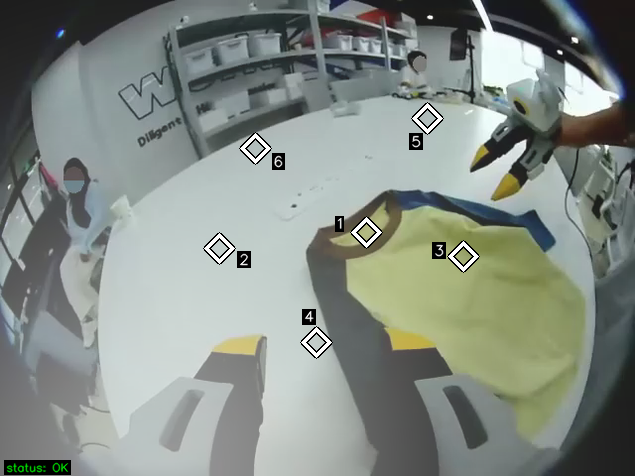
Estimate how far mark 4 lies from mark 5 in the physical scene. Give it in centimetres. Roughly 93.2 cm in a straight line.
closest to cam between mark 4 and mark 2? Mark 4 is nearer.
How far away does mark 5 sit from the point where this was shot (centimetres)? Estimated at 72.0 cm.
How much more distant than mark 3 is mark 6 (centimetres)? I'd say 39.6 cm.
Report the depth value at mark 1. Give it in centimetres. Its depth is about 28.0 cm.
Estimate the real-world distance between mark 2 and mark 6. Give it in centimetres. About 44.5 cm, straight-line.
